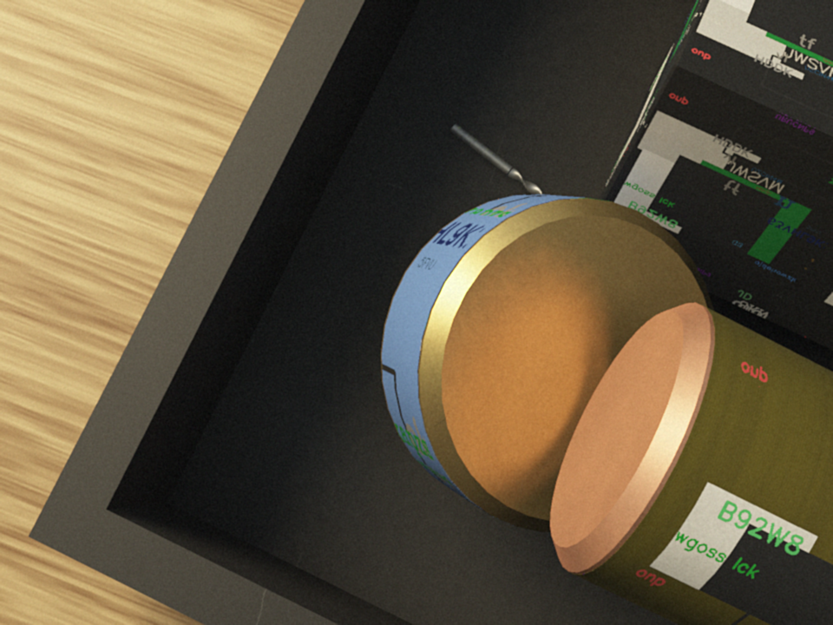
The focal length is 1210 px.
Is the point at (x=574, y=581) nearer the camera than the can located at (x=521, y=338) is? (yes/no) No.
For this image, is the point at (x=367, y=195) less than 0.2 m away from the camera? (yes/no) No.
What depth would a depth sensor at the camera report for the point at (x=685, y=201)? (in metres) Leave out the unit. 0.316
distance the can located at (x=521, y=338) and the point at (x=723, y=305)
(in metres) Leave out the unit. 0.104
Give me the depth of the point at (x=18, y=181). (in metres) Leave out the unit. 0.380
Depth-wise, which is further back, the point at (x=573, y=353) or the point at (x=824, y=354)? point at (x=824, y=354)
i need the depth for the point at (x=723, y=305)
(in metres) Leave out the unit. 0.371
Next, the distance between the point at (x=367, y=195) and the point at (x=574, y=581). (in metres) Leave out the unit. 0.133
